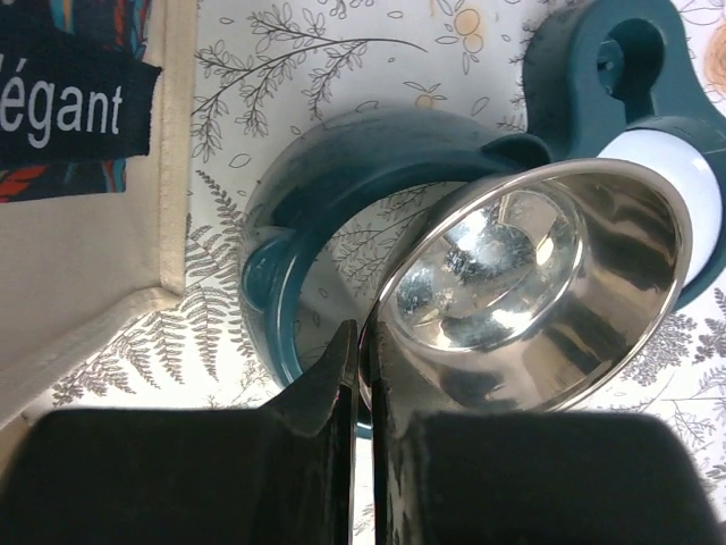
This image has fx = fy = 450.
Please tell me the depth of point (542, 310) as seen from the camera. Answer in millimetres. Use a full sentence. Looking through the camera, point (542, 310) is about 193 millimeters away.
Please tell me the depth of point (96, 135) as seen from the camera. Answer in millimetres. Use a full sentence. Looking through the camera, point (96, 135) is about 150 millimeters away.
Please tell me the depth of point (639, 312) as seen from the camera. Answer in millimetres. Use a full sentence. Looking through the camera, point (639, 312) is about 171 millimeters away.
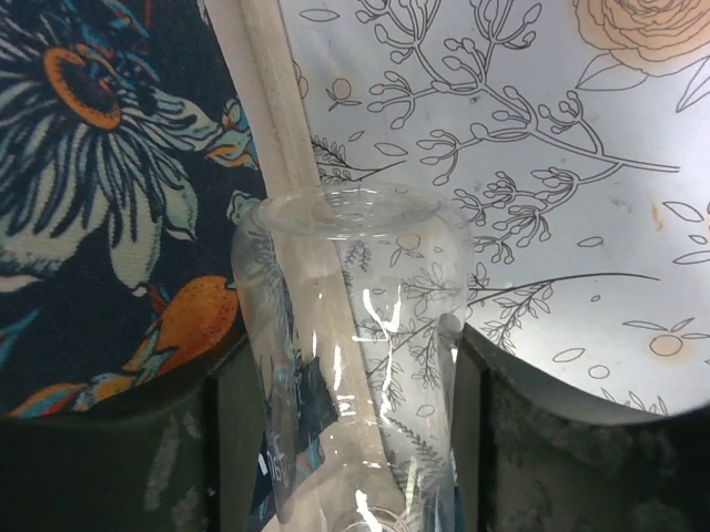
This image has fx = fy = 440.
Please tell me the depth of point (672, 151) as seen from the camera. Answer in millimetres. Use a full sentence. Looking through the camera, point (672, 151) is about 113 millimeters away.
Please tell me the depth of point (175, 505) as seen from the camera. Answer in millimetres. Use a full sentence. Looking through the camera, point (175, 505) is about 70 millimeters away.
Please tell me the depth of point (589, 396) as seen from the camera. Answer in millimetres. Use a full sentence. Looking through the camera, point (589, 396) is about 79 millimeters away.
